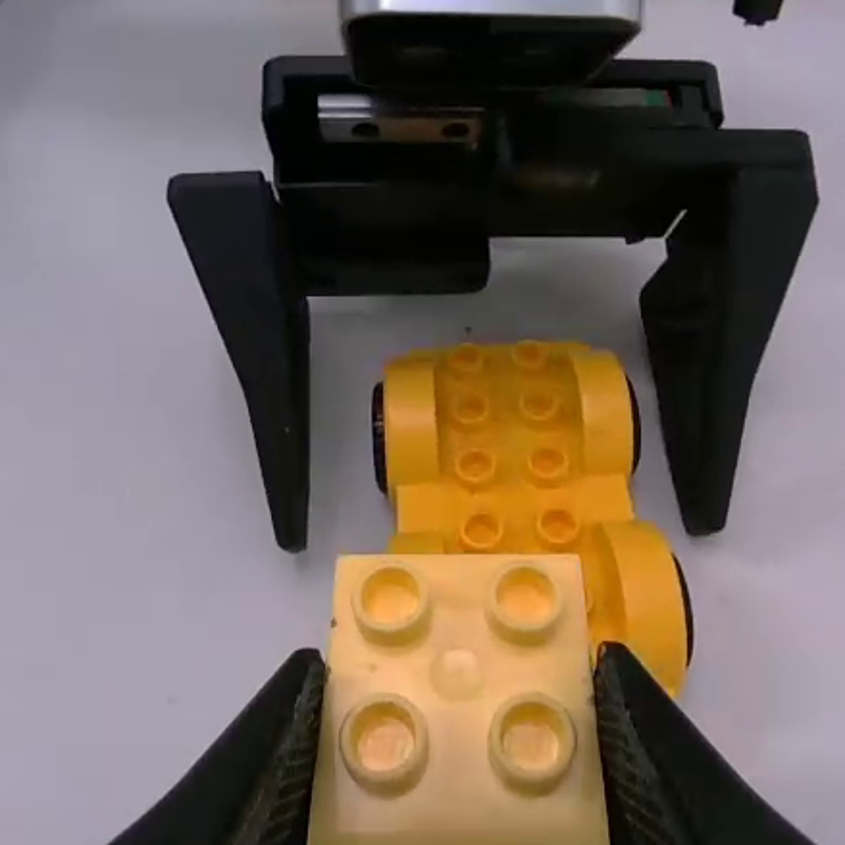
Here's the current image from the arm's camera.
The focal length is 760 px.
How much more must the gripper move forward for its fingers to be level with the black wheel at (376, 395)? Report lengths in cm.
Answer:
The remaining forward travel before the fingers are even with the black wheel at (376, 395) is 9.1 centimetres.
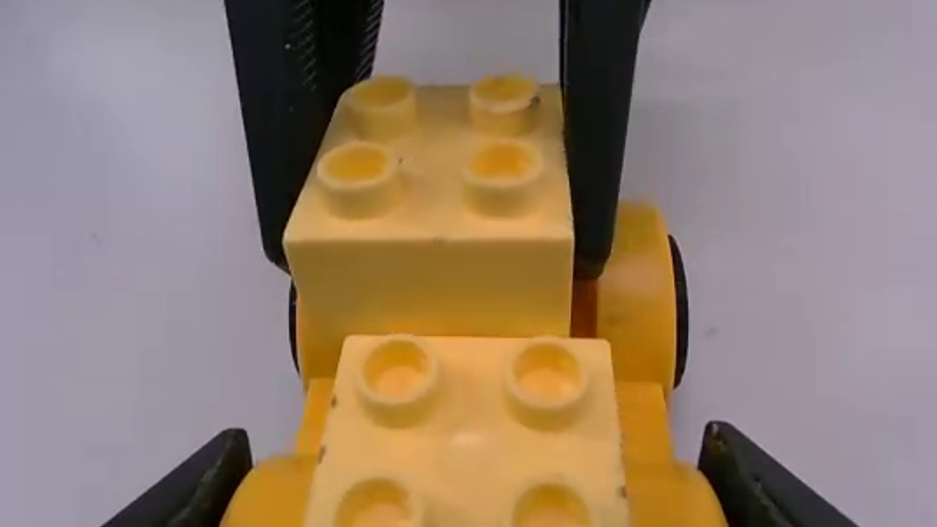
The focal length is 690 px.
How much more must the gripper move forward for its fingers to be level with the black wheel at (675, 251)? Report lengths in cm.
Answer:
The remaining forward travel before the fingers are even with the black wheel at (675, 251) is 2.6 centimetres.
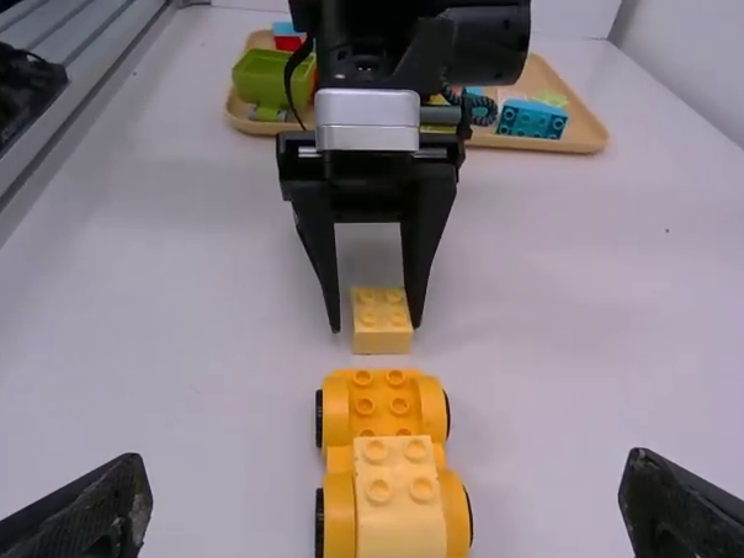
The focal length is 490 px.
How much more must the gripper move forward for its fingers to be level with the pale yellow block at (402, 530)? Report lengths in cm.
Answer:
The remaining forward travel before the fingers are even with the pale yellow block at (402, 530) is 4.8 centimetres.
